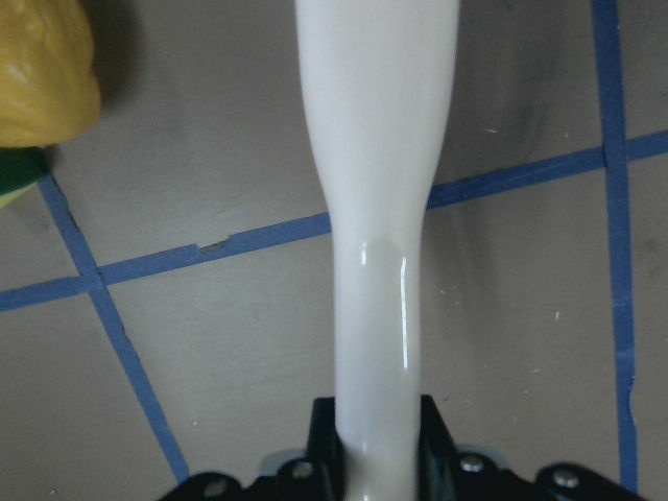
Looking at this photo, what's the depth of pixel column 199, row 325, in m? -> 0.239
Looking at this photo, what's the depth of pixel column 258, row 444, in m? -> 0.265
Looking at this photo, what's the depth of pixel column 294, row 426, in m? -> 0.261
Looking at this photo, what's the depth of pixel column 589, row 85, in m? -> 0.197
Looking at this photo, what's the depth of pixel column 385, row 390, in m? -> 0.124
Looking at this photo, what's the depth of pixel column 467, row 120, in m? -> 0.203
